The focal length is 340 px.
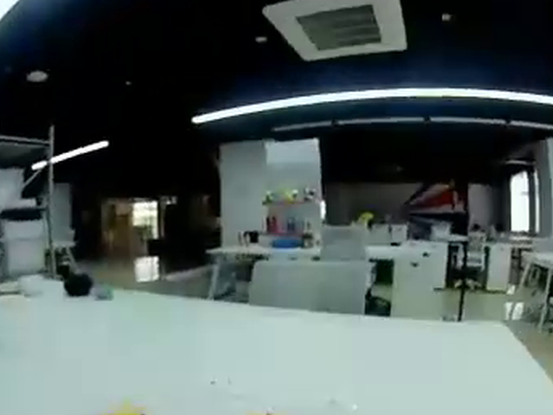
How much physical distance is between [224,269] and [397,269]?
2114 mm

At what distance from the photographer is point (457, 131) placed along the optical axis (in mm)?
4983

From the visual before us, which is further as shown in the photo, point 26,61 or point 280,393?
point 26,61

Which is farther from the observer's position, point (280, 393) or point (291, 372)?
point (291, 372)

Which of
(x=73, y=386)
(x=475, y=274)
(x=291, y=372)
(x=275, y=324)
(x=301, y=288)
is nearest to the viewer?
(x=73, y=386)

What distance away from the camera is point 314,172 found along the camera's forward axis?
4.330 m

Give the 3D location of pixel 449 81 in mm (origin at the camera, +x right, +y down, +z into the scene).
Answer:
(2041, -1473, 3358)

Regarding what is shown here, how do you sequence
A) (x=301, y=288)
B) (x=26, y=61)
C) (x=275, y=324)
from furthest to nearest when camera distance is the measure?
(x=26, y=61) > (x=301, y=288) > (x=275, y=324)

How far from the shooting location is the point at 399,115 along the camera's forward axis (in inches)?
189.04

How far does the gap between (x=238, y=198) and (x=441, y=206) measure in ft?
11.315

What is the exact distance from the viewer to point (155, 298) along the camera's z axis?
4.061ft

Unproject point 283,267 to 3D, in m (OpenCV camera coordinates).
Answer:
(0.030, 0.230, 1.299)

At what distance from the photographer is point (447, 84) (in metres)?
3.436

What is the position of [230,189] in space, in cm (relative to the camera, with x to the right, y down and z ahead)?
(-78.9, -32.5, 590.6)

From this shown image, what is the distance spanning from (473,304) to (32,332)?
475.2cm

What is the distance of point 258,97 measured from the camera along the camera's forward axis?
407.3 centimetres

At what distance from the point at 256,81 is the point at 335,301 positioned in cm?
304.1

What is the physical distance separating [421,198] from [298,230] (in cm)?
237.5

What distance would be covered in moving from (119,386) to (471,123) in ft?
18.716

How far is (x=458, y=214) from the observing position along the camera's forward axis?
2956mm

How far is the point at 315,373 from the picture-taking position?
0.620 metres

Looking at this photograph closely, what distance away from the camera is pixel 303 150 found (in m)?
4.424

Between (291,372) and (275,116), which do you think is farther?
(275,116)
